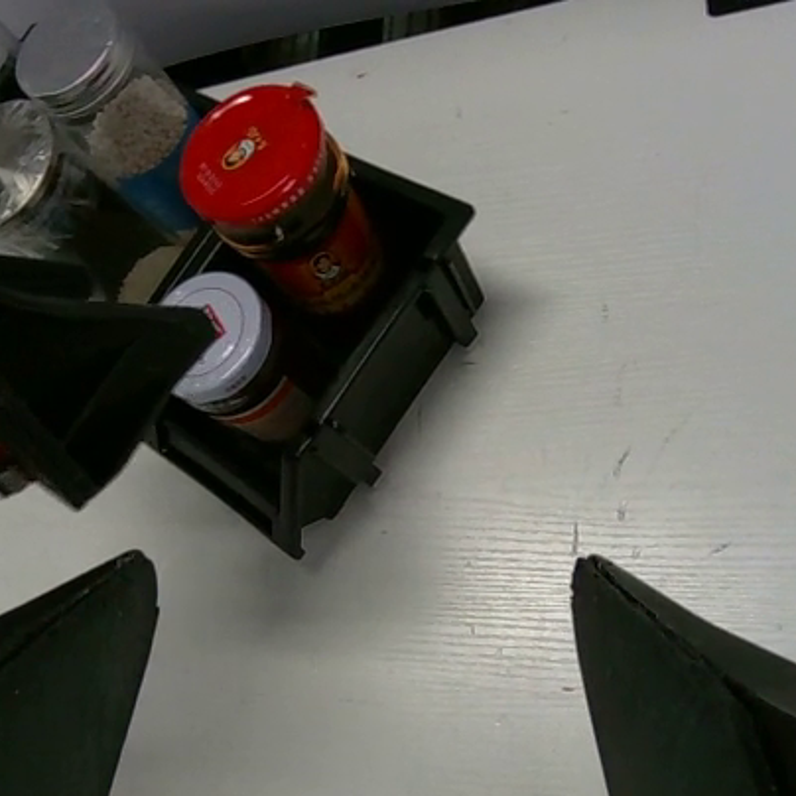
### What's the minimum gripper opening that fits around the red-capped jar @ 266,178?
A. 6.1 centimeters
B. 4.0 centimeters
A

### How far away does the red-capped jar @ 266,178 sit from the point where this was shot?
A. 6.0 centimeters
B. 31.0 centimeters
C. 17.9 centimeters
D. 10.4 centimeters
B

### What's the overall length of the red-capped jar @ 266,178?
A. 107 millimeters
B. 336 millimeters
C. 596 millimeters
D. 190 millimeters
A

